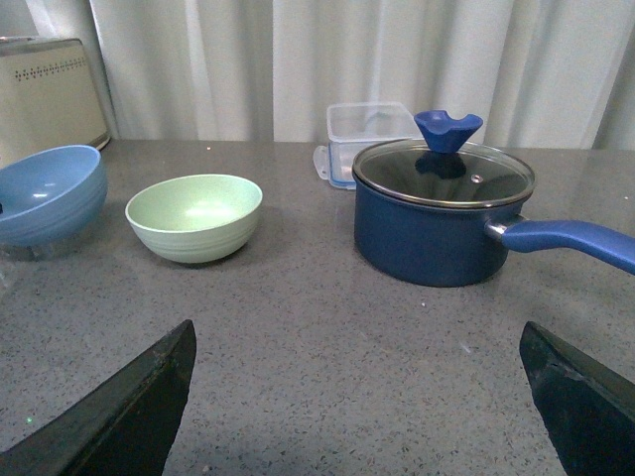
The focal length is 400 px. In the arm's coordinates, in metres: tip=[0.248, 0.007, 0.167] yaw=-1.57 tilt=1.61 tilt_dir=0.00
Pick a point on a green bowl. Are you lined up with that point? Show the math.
Green bowl: at (192, 218)
Going straight down, the gripper lands: below the image
Gap right in the image ≈ -0.153 m
Gap up in the image ≈ 0.329 m
Image right, in the arm's axes = (cos(yaw), sin(yaw)) = (cos(-1.57), sin(-1.57)) = (0.001, -1.000)
Image up, in the arm's axes = (-sin(yaw), cos(yaw)) = (1.000, 0.001)
Move = gap right * image right + gap up * image up = -0.153 * (0.001, -1.000) + 0.329 * (1.000, 0.001) = (0.329, 0.153) m
New position = tip + move = (0.248, 0.007) + (0.329, 0.153) = (0.577, 0.160) m
Distance to move = sqrt(0.329^2 + 0.153^2) = 0.363 m
Lined up (within 0.02 m)? 0.363 >= 0.02, so no
